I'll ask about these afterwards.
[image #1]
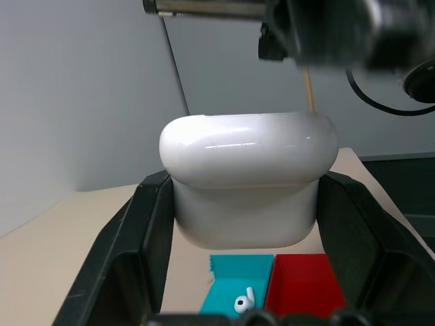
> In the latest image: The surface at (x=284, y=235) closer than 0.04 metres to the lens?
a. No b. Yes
a.
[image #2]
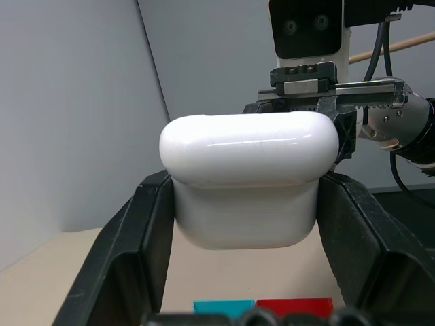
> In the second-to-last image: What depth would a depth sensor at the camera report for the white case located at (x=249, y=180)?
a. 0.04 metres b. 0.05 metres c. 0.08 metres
c.
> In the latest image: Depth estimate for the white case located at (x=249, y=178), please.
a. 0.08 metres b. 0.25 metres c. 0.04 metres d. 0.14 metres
a.
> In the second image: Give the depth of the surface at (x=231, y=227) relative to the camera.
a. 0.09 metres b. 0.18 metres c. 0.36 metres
a.
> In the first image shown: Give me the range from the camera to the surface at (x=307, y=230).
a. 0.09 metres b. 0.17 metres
a.
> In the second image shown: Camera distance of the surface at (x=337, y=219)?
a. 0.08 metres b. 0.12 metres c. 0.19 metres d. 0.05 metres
a.
